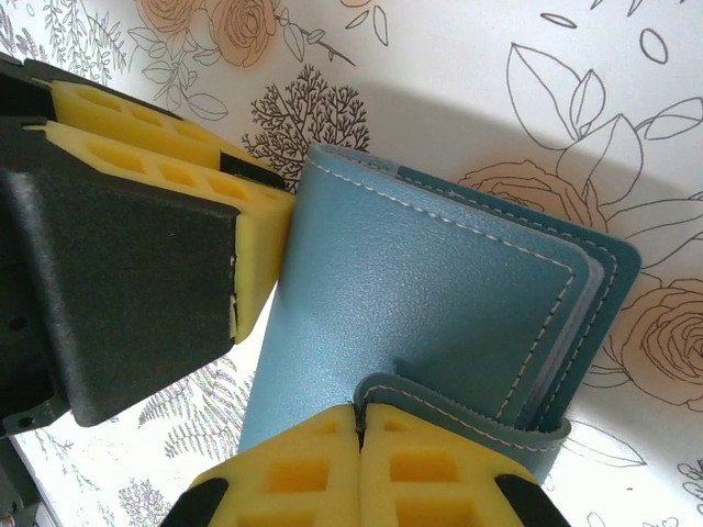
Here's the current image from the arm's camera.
Tell me the distance between the camera and point <311, 326>.
A: 101 millimetres
B: 227 millimetres
C: 151 millimetres
D: 67 millimetres
-> A: 101 millimetres
Need depth of point <453, 276> from the camera.
A: 81 millimetres
B: 291 millimetres
C: 154 millimetres
-> A: 81 millimetres
Camera-to-point <648, 343> range?
A: 46 millimetres
B: 23 millimetres
C: 89 millimetres
D: 174 millimetres
-> C: 89 millimetres
Range to point <173, 150>?
A: 184 millimetres
B: 298 millimetres
C: 70 millimetres
D: 113 millimetres
-> D: 113 millimetres
